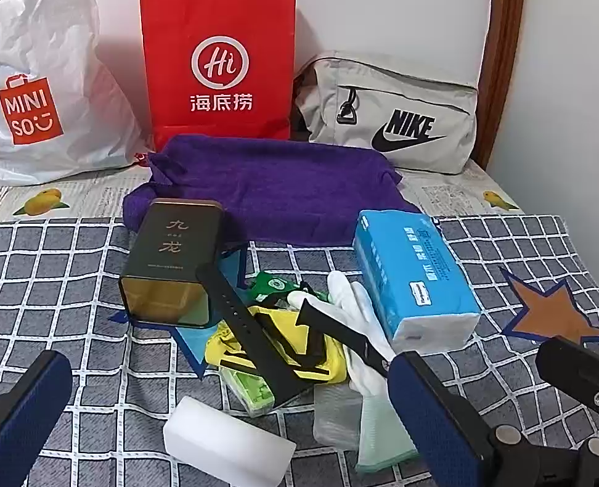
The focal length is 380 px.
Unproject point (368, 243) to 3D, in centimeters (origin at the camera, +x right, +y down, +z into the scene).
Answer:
(7.3, 0.0, 39.8)

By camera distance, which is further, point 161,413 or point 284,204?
point 284,204

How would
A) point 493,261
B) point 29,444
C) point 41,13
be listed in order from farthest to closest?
point 493,261
point 41,13
point 29,444

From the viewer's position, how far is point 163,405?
268 mm

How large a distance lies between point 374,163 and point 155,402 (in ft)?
1.52

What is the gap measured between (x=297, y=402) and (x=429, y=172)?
0.51 metres

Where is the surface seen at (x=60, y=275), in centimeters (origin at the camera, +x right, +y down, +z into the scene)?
(-25.5, 3.6, 35.0)

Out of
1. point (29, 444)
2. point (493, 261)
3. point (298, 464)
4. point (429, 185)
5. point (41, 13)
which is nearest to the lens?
point (29, 444)

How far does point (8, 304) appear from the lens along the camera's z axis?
0.31 meters

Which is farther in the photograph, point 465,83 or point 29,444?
point 465,83

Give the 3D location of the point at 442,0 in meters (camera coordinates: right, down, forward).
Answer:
(0.326, -0.502, 0.643)

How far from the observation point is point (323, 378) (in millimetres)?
259

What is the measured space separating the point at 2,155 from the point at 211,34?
1.198 feet

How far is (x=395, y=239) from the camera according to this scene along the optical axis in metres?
0.39

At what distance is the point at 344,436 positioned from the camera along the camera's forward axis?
257 mm

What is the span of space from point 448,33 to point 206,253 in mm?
724

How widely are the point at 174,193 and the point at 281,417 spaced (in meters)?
0.33

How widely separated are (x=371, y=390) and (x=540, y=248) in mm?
425

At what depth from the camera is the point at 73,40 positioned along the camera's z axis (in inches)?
14.70

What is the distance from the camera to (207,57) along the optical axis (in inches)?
19.81

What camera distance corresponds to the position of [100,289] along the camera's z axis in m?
0.34

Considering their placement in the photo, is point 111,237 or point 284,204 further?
point 284,204

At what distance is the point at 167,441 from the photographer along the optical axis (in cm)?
21.3
